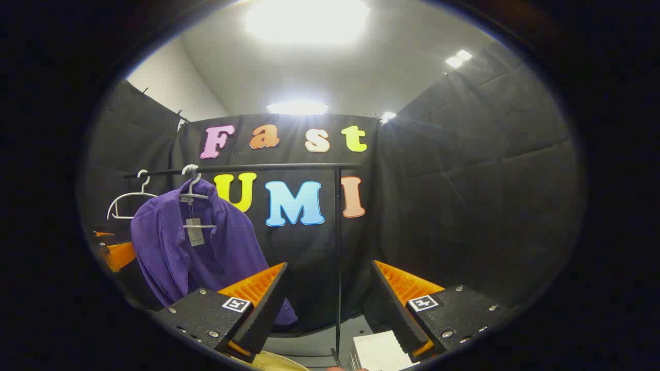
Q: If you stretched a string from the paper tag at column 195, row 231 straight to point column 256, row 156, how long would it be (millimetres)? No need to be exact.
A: Just about 836mm.
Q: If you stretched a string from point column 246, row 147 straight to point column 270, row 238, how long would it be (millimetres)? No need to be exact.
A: Just about 750mm.
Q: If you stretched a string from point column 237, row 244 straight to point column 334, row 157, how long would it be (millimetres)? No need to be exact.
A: Just about 919mm.
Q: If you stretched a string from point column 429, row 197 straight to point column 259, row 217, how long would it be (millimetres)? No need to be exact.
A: Just about 964mm.
